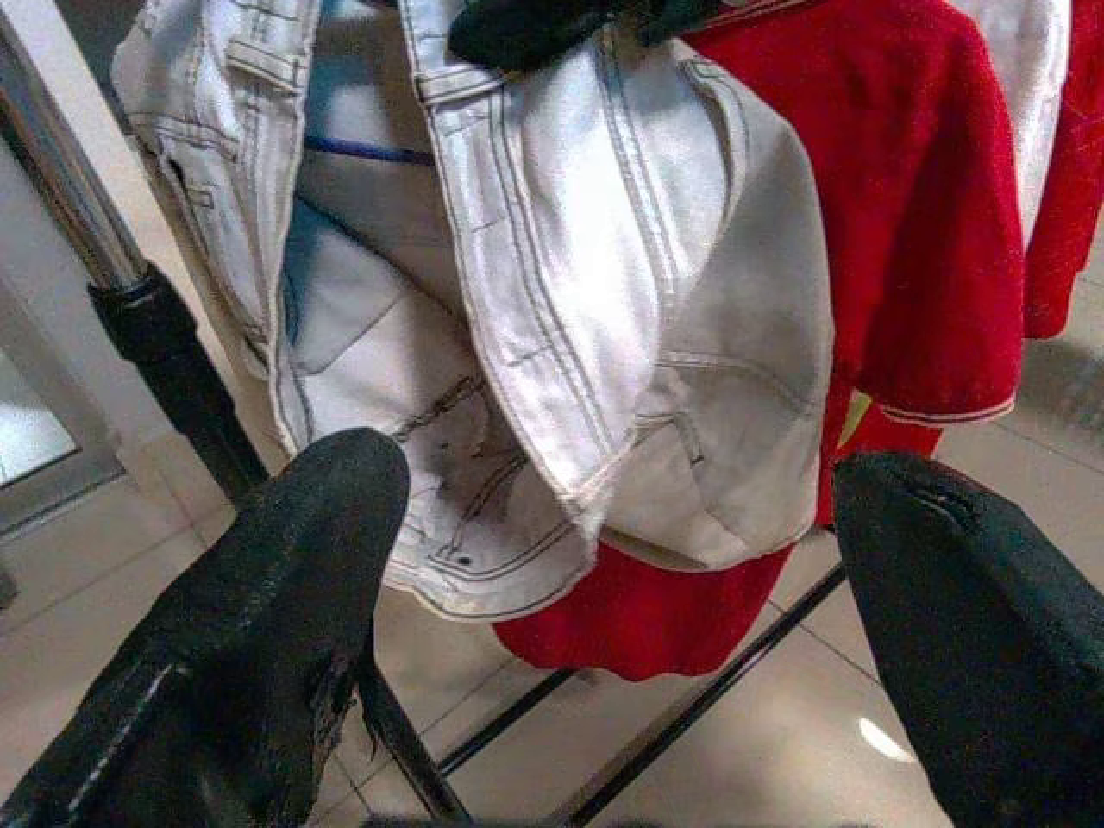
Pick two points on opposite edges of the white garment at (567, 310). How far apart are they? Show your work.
Physical size ≈ 24.8 cm
Endpoints: (240, 310), (828, 310)
Apparent size = 828 - 240 = 588 px
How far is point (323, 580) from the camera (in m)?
0.07
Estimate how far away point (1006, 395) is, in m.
0.37
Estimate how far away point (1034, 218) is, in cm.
37.7
